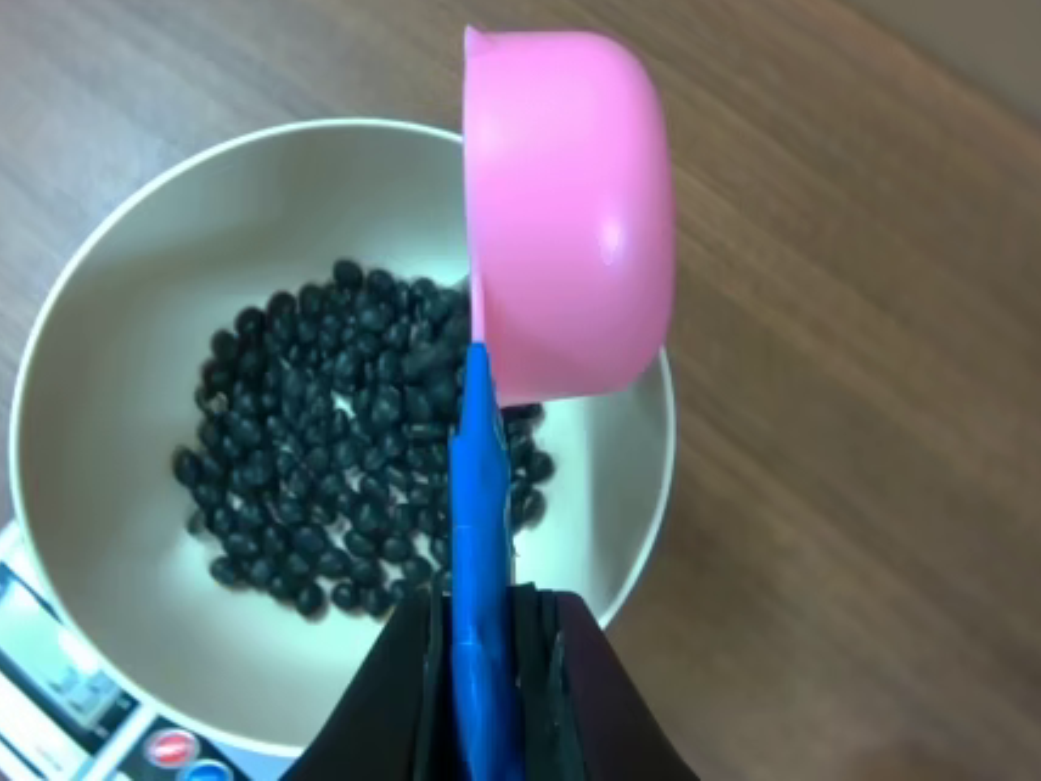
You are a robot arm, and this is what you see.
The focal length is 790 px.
Does the pink scoop surpass 50 mm in width? (yes/no)

No.

